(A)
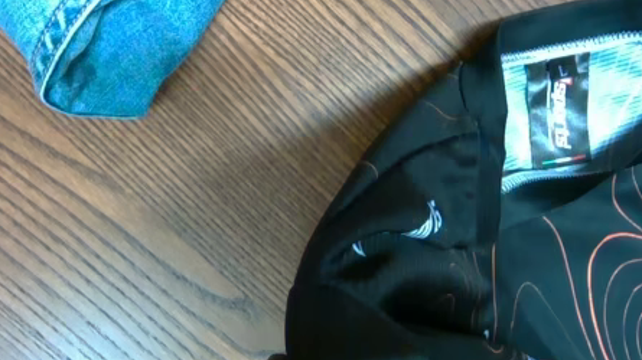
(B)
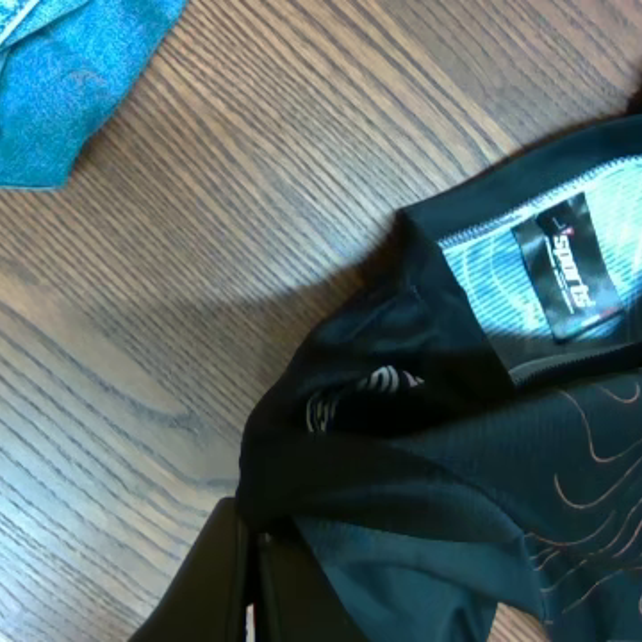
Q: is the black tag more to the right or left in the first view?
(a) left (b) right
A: (b)
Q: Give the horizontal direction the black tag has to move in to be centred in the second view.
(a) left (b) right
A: (a)
